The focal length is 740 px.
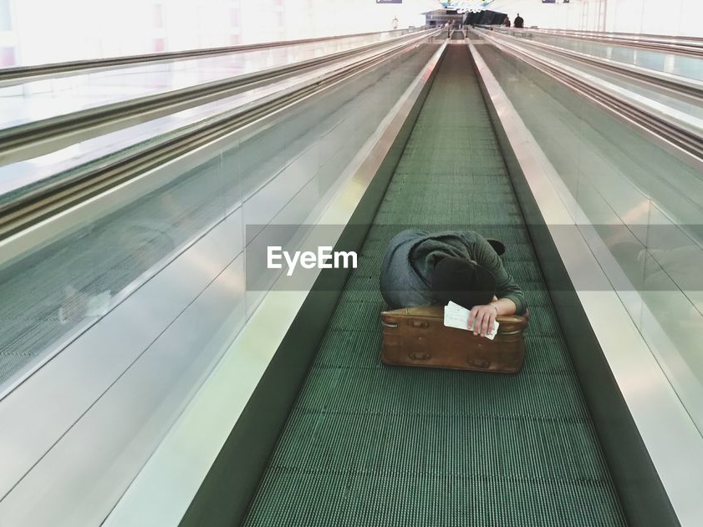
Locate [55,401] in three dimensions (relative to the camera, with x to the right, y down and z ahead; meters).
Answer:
(-0.66, 0.31, 1.72)

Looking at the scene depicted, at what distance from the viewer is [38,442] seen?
5.36 feet

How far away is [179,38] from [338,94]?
47.6 feet

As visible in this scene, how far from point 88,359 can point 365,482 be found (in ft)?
4.10

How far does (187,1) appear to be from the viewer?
68.1 feet

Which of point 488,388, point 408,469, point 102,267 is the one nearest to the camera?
point 102,267

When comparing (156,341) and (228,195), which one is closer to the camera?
(156,341)

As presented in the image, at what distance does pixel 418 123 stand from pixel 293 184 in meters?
7.20

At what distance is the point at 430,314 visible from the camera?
352 centimetres

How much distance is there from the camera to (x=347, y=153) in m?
5.86

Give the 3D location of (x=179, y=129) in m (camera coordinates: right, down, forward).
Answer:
(-0.56, -0.44, 2.47)

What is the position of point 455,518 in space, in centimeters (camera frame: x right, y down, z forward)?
(36, 87, 253)

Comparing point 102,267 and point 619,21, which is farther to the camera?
point 619,21

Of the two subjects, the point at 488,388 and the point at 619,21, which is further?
the point at 619,21

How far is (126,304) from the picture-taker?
2.11m

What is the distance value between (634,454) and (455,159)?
6242 mm

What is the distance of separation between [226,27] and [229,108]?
2228cm

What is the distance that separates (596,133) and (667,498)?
9.06 feet

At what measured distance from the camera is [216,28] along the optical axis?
73.3 ft

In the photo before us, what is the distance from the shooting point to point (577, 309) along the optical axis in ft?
11.8

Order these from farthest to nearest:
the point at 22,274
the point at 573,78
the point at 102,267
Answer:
1. the point at 573,78
2. the point at 102,267
3. the point at 22,274

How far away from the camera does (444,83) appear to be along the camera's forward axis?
661 inches

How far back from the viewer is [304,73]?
5.04 m
